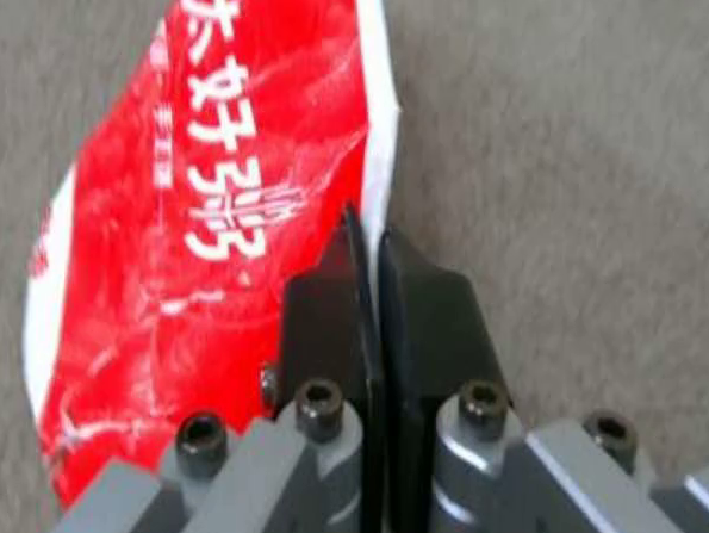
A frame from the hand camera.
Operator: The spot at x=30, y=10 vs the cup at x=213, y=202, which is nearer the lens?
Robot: The cup at x=213, y=202, I think.
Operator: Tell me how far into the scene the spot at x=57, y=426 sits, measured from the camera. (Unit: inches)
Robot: The spot at x=57, y=426 sits about 5.0 inches away.
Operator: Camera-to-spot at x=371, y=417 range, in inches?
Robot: About 3.8 inches from the camera.
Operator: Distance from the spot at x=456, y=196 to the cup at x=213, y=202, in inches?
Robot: Straight line: 3.0 inches.
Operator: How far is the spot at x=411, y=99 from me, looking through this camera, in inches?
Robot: The depth is 7.8 inches.
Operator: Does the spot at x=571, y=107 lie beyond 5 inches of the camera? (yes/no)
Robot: yes
